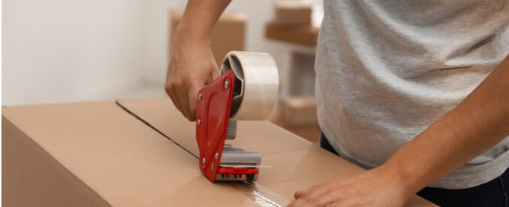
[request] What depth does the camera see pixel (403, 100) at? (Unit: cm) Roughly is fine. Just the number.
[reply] 169
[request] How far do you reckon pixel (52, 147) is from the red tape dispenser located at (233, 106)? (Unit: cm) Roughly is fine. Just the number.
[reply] 31
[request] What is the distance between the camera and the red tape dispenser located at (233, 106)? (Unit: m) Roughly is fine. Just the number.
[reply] 1.62
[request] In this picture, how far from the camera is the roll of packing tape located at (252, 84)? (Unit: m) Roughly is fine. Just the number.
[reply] 1.58
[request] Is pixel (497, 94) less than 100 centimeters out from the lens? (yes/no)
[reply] No
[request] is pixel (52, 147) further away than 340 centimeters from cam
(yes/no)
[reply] No
